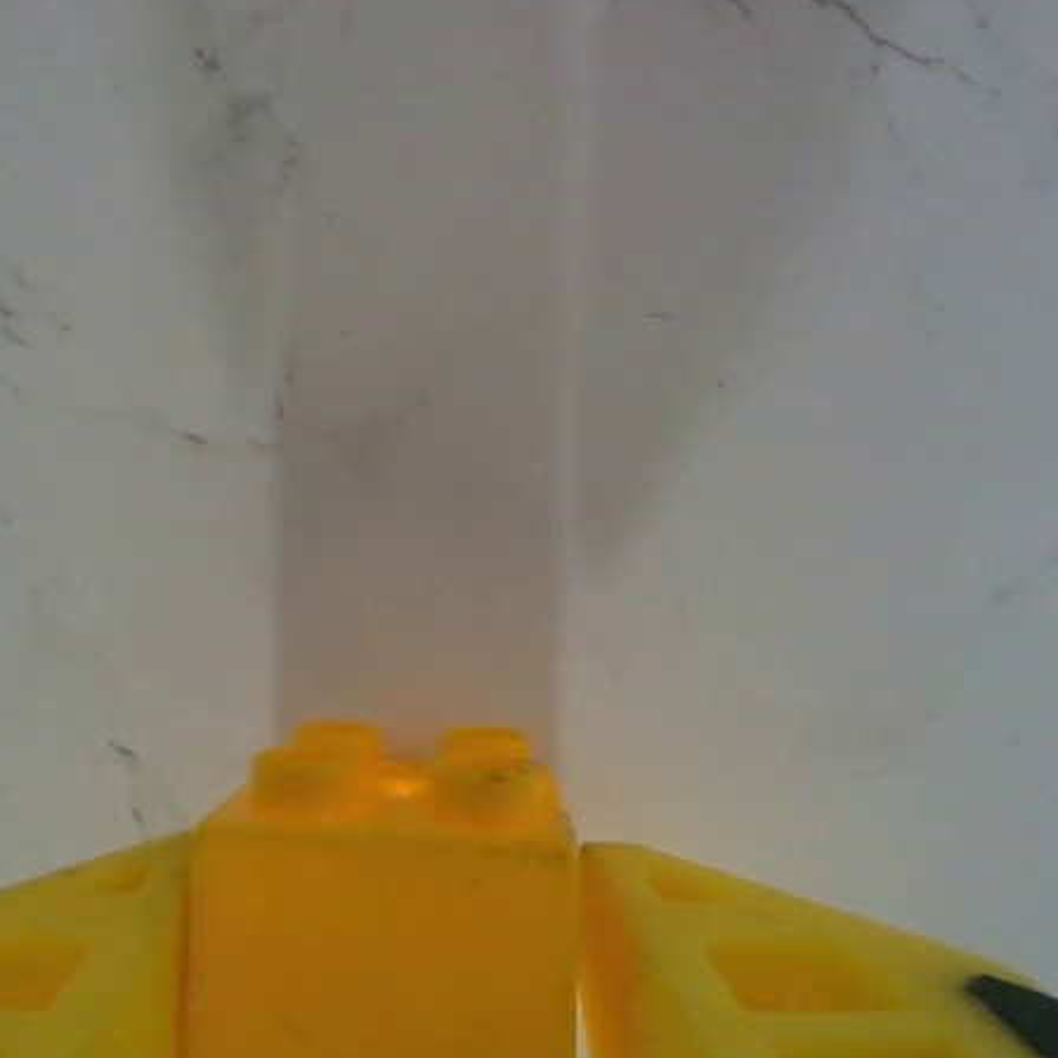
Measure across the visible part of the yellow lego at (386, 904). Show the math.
Actual span ~ 3.3 cm
Edges: (190, 904), (575, 904)
Span in pixels = 575 - 190 = 385 px
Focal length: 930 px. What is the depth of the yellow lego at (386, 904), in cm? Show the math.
Depth = focal length * actual span / span in pixels = 930 * 3.3 / 385 = 8.0 cm
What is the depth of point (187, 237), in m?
0.113
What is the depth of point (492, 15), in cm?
11.0
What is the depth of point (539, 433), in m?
0.107
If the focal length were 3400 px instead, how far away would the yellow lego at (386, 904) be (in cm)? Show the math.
Depth = focal length * actual span / span in pixels = 3400 * 3.3 / 385 = 29.1 cm
